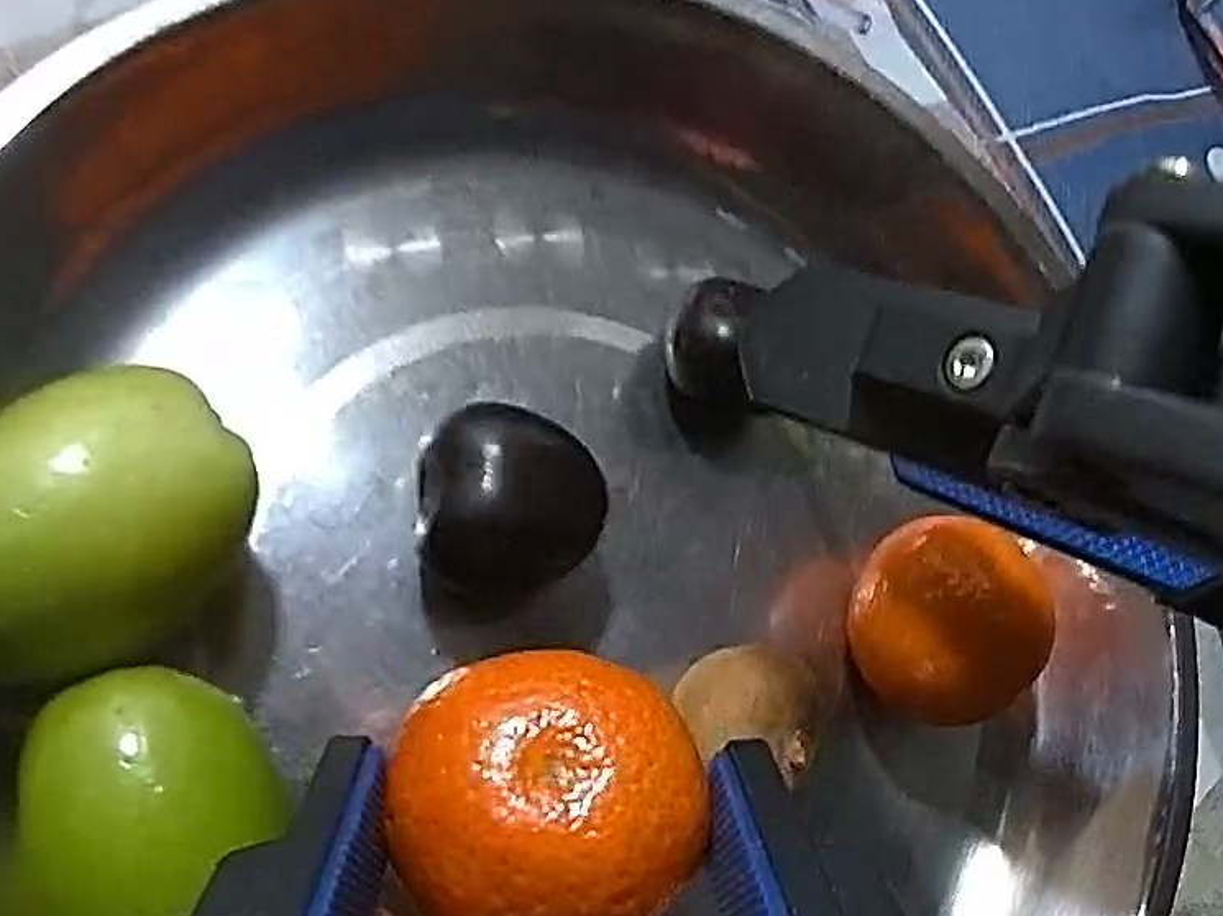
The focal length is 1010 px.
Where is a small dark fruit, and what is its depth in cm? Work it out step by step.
Position in the image: (514, 493)
Endpoints: (512, 406), (512, 596)
Size in the image = 596 - 406 = 190 px
True size ≈ 2.8 cm
Depth = focal length × true size / size in the image = 1010 × 2.8 / 190 = 14.9 cm
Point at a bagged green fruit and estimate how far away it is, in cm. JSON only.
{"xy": [68, 537], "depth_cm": 11.1}
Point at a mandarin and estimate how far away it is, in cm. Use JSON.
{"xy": [540, 790], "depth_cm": 10.7}
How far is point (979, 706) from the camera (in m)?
0.157
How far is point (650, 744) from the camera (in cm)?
11.3
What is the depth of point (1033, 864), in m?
0.167
